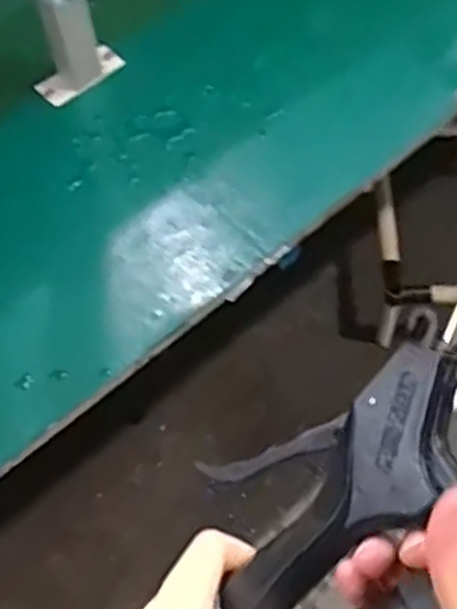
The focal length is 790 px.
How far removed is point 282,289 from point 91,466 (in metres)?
0.467

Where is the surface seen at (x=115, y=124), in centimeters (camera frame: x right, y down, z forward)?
(-12.4, -19.7, 85.9)

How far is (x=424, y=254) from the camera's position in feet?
5.400

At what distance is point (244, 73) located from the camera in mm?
897

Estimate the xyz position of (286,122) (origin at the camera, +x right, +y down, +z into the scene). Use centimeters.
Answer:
(6.3, -19.8, 85.5)

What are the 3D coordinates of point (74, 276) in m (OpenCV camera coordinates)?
(-0.151, -0.027, 0.772)

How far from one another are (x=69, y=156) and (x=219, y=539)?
582 mm

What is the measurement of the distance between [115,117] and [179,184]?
0.385ft

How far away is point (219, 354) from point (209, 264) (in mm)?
686

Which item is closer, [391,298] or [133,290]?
[133,290]

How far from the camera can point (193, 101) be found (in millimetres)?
874

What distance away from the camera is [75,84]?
87.4cm

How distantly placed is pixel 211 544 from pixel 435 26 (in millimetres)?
757

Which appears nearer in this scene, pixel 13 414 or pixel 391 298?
pixel 13 414

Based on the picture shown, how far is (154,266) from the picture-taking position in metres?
0.769

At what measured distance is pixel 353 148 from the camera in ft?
2.744

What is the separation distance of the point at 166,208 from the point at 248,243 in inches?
3.65

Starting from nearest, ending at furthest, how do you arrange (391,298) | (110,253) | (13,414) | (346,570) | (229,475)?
1. (346,570)
2. (229,475)
3. (13,414)
4. (110,253)
5. (391,298)

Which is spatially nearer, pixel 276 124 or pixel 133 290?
pixel 133 290

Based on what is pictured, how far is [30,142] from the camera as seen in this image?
2.786 ft

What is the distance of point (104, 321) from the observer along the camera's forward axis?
747 mm

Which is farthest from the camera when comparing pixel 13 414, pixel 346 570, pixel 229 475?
pixel 13 414

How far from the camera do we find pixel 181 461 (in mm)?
1423
